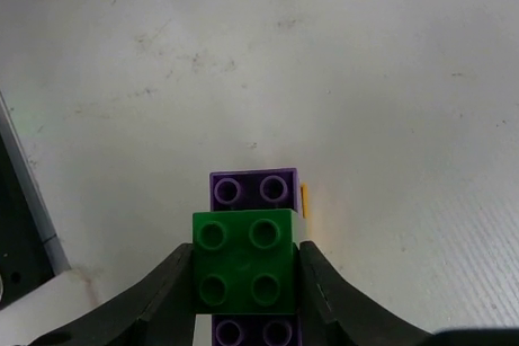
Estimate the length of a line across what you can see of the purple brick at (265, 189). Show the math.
Actual size ≈ 3.1 cm
Opposite edges: (211, 189), (298, 189)
Size in the image = 298 - 211 = 87 px
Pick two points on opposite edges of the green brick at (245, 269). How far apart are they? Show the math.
Actual size ≈ 3.1 cm
Opposite edges: (244, 211), (246, 312)
Size in the image = sqrt((246 - 244)^2 + (312 - 211)^2) = 101 px
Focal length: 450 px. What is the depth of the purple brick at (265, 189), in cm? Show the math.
Depth = focal length * actual size / size in the image = 450 * 3.1 / 87 = 16.0 cm
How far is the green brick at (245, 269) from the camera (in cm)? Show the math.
Depth = focal length * actual size / size in the image = 450 * 3.1 / 101 = 13.8 cm
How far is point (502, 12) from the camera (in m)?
0.199
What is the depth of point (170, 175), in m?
0.226
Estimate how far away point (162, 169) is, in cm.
22.8
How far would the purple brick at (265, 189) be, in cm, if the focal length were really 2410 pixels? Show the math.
Depth = focal length * actual size / size in the image = 2410 * 3.1 / 87 = 85.9 cm
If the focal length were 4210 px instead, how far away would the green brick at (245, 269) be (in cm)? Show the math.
Depth = focal length * actual size / size in the image = 4210 * 3.1 / 101 = 129.2 cm
